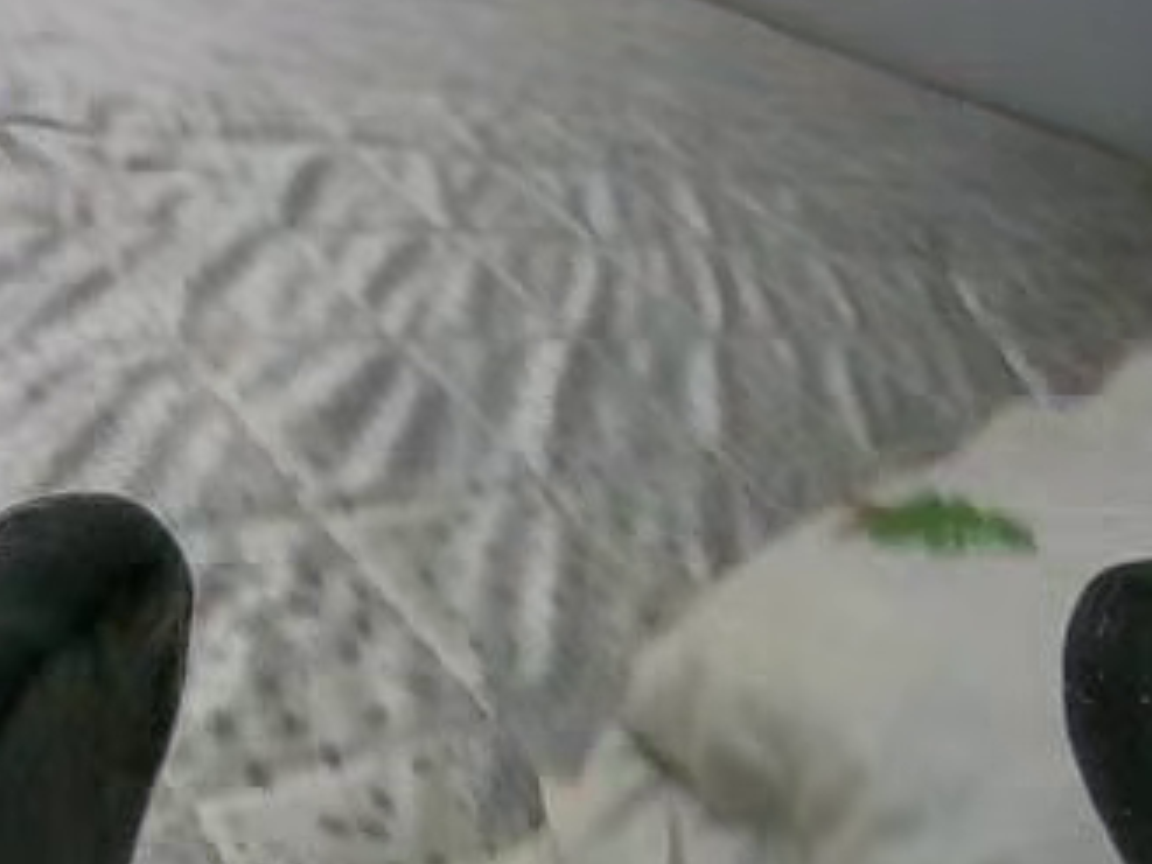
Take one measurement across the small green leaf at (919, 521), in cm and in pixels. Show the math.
True span ≈ 4.1 cm
Edge pixels: (852, 521), (1020, 521)
Span in the image = 1020 − 852 = 168 px
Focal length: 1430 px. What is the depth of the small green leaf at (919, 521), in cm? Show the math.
Depth = focal length × true span / span in the image = 1430 × 4.1 / 168 = 34.9 cm
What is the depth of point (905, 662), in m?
0.314
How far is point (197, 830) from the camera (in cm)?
34.3
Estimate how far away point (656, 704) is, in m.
0.353
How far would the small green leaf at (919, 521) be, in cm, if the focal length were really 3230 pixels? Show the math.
Depth = focal length × true span / span in the image = 3230 × 4.1 / 168 = 78.8 cm
